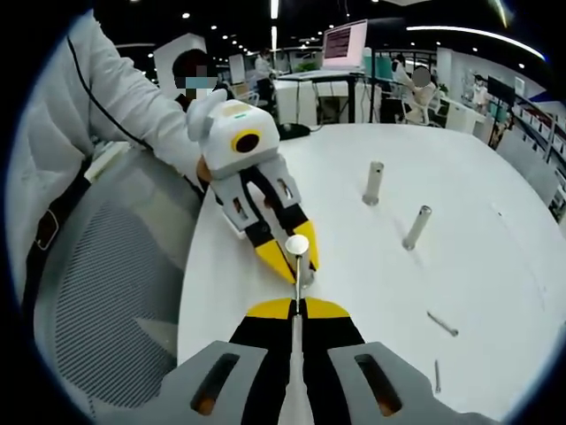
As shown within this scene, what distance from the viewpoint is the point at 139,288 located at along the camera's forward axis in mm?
165

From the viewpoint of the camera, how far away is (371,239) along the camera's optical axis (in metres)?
0.221

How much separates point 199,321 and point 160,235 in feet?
0.477

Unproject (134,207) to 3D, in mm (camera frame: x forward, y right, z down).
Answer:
(199, -223, -13)

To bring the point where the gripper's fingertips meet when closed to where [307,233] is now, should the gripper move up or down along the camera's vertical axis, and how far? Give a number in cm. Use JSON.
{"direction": "up", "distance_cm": 4.5}

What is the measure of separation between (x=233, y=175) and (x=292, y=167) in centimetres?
20.0

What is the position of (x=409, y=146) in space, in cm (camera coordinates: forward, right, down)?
(40.8, 32.1, -18.9)

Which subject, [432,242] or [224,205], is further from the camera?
[432,242]

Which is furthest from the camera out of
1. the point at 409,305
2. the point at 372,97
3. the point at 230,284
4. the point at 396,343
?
the point at 372,97

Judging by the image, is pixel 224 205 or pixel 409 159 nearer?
pixel 224 205

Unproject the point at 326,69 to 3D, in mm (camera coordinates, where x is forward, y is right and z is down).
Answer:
(667, 166, -686)

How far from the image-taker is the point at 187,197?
300 mm

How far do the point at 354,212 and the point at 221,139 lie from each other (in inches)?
7.85

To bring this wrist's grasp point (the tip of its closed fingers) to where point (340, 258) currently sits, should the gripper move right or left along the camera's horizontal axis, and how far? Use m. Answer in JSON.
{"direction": "right", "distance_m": 0.053}

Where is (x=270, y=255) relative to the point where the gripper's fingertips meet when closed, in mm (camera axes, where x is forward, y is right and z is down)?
(44, -23, -26)

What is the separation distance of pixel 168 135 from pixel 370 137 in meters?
0.473

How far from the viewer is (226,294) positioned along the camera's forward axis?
187mm

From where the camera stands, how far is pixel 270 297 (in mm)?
183

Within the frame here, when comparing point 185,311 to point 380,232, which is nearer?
point 185,311

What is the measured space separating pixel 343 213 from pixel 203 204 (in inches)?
9.18

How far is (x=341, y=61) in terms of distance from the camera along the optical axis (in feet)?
1.816

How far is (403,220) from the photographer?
235 mm

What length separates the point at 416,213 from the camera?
242 mm

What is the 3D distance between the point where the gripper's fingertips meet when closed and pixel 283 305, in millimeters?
34

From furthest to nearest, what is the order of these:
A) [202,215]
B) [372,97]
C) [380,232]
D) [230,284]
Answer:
[372,97]
[202,215]
[380,232]
[230,284]

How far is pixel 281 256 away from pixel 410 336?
0.513ft

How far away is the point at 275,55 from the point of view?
10.874 ft
